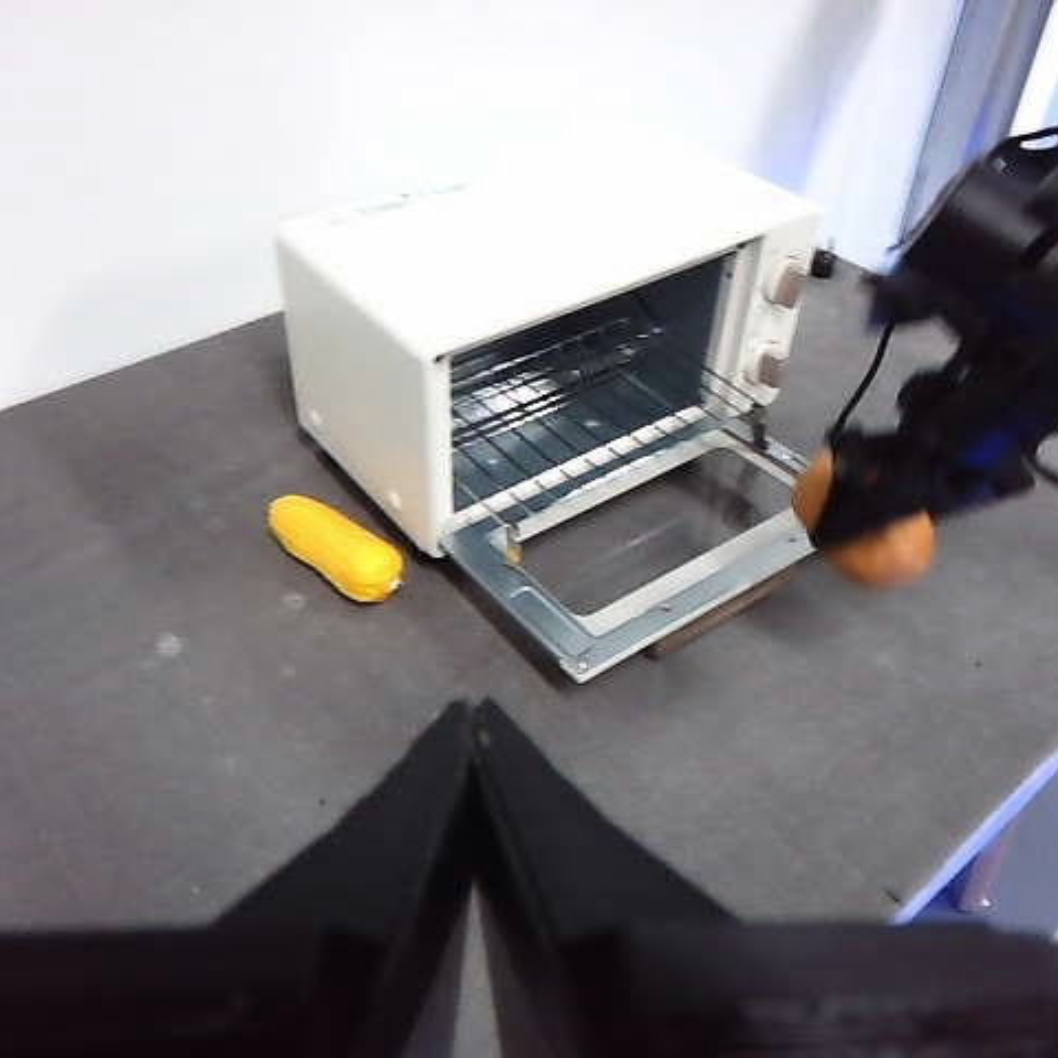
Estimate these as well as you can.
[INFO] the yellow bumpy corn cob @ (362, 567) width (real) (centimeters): 4.3
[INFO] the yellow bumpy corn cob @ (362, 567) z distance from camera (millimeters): 695
